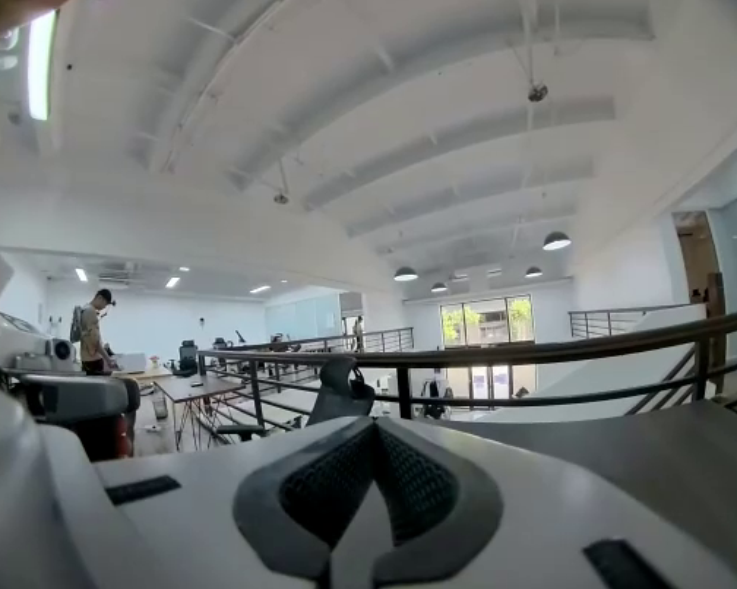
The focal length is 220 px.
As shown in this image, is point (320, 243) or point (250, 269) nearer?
point (250, 269)

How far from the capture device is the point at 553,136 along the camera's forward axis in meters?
2.436

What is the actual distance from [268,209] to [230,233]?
92.4 centimetres

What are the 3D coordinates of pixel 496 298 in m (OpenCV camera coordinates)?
(4.017, 0.094, 6.359)

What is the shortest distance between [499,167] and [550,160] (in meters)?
0.959

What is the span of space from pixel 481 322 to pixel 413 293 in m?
2.434

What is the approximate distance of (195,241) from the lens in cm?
282.4

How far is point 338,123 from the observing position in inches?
102.77

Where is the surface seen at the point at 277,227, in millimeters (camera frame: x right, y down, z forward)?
(-1746, -1300, 4040)

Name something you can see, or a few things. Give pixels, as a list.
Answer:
- person (92, 326)

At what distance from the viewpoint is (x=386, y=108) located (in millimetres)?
2459

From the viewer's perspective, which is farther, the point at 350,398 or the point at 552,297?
the point at 552,297

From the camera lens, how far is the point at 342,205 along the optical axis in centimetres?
468.6

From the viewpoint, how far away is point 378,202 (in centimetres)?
468.4

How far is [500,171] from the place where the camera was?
3.552 m

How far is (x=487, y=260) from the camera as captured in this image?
6483 millimetres

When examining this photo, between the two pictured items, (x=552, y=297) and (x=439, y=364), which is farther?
(x=552, y=297)

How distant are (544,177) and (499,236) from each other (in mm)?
2427
